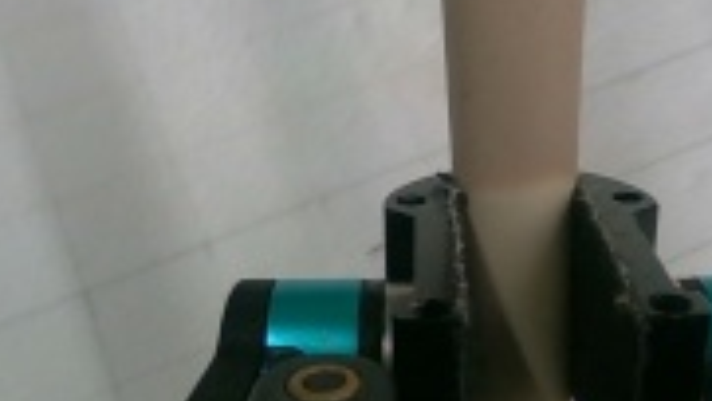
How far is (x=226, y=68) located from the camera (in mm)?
183

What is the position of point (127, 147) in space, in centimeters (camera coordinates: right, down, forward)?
(-4.6, -1.1, 17.7)

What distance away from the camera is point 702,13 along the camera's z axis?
18.4 cm

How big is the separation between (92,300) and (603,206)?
0.359 ft

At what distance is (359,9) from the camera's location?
0.187 m

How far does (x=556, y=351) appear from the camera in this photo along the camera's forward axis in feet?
0.314

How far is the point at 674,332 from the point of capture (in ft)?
0.235

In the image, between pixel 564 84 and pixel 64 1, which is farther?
pixel 64 1

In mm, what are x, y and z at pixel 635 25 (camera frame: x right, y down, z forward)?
(61, -38, 183)

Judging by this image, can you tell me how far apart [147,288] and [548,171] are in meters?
0.099

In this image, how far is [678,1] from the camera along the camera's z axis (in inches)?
7.29

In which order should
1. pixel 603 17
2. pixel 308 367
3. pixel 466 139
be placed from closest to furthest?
pixel 308 367 → pixel 466 139 → pixel 603 17

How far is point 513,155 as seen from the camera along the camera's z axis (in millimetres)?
90

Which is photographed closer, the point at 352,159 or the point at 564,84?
the point at 564,84

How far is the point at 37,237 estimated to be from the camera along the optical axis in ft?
0.561

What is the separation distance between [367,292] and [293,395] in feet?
0.069

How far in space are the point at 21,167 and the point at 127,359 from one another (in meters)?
0.046
